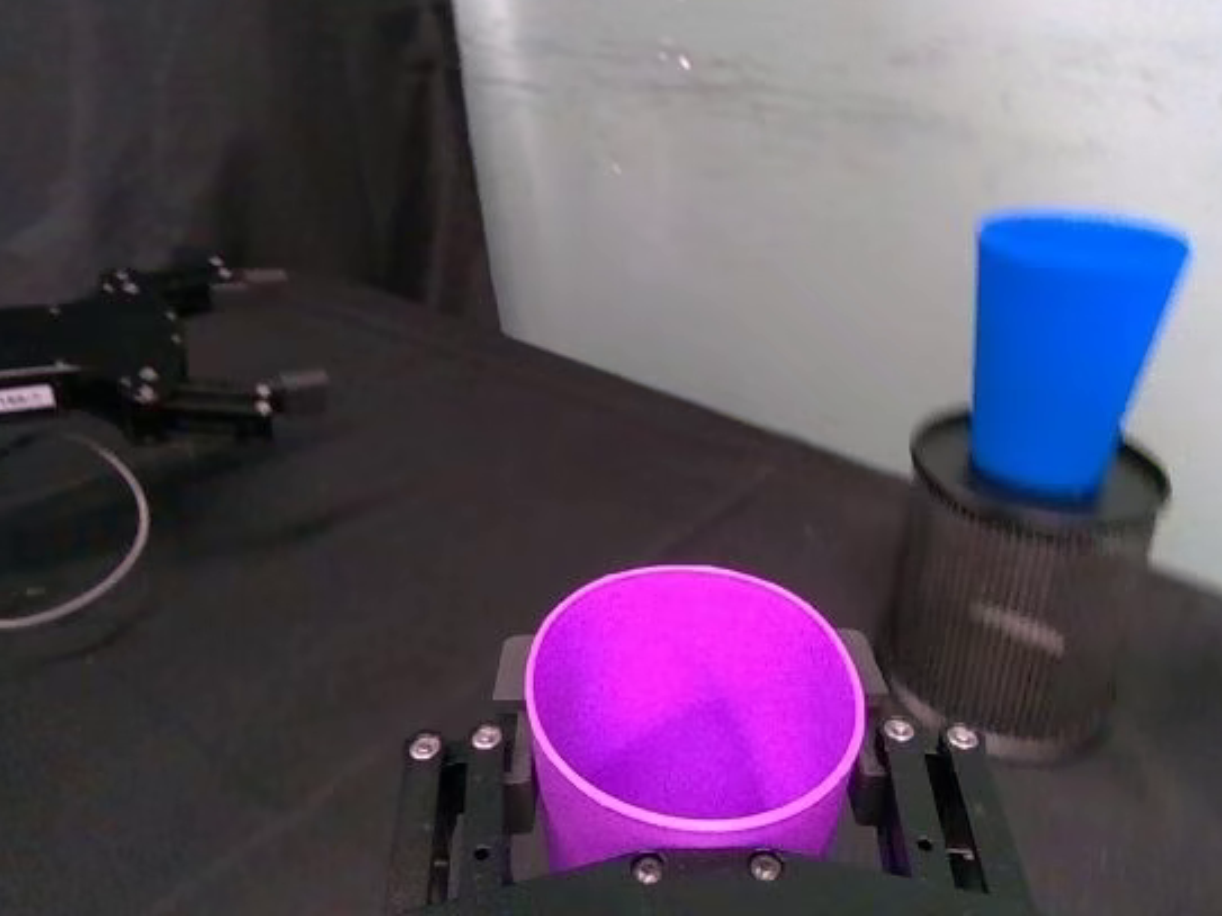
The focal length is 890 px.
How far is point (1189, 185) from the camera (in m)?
0.611
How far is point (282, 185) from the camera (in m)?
0.857
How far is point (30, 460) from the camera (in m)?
0.501
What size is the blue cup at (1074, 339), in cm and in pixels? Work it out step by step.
Real size: about 9.8 cm
Opposite edges: (1062, 498), (1085, 216)
Size in pixels = sqrt((1085 - 1062)^2 + (498 - 216)^2) = 283 px
